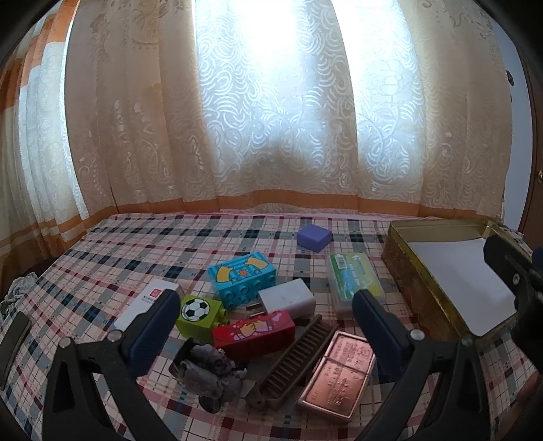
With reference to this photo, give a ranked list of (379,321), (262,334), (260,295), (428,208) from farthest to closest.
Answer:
(428,208), (260,295), (262,334), (379,321)

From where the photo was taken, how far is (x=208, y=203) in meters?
0.41

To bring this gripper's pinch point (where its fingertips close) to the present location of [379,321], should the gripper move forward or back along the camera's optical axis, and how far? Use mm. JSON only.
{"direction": "back", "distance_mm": 57}

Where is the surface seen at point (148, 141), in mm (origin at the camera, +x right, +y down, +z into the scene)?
(-243, -188, 353)

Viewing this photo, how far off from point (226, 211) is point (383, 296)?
1.077 ft

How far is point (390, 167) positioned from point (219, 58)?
0.35 metres

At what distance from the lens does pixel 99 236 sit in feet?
1.20

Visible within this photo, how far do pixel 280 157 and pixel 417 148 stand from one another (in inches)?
10.43

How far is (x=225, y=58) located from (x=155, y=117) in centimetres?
18.1

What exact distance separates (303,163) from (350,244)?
0.17 metres

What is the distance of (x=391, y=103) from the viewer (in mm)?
249

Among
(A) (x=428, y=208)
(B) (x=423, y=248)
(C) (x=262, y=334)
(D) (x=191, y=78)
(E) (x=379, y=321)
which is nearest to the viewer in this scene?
(E) (x=379, y=321)

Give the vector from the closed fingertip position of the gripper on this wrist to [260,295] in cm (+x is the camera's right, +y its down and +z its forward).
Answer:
(-0.5, 2.6, 6.1)

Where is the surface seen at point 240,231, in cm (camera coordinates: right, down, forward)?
(-4.1, 0.0, 34.4)

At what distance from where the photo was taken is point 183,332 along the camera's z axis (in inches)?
6.46

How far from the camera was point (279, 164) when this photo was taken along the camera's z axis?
381 millimetres

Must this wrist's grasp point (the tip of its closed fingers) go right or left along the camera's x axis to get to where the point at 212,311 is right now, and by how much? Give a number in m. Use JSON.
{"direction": "left", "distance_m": 0.045}

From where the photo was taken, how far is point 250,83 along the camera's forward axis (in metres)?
0.30

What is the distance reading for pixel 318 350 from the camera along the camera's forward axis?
139mm

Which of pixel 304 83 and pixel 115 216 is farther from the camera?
pixel 115 216

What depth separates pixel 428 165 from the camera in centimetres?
29.9

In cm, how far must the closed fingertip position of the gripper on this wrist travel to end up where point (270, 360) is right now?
7.5

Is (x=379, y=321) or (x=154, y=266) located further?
(x=154, y=266)

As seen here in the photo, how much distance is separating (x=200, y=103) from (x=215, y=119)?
0.04m

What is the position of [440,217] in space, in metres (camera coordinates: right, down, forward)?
(0.386, -0.033, 0.337)

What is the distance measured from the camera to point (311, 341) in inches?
5.91
